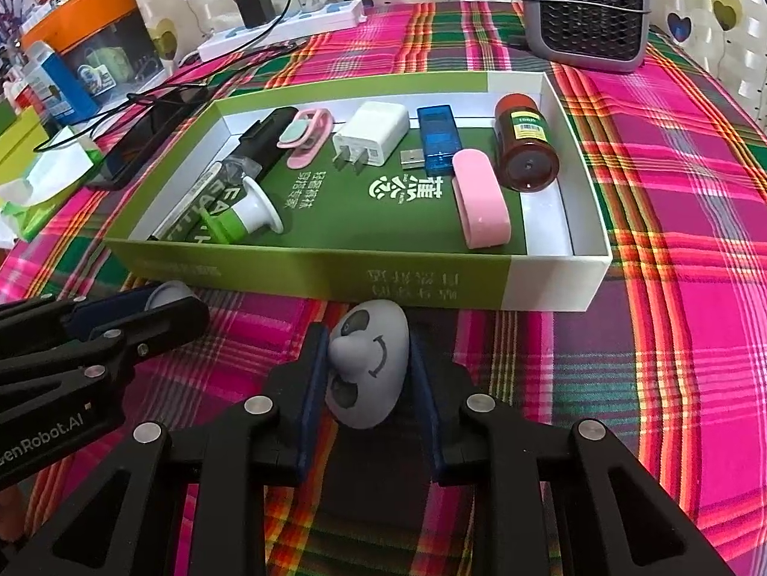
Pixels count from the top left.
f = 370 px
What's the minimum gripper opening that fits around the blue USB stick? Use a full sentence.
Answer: The blue USB stick has a width of 20 millimeters.
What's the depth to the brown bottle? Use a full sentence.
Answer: The camera sees the brown bottle at a depth of 160 millimeters.
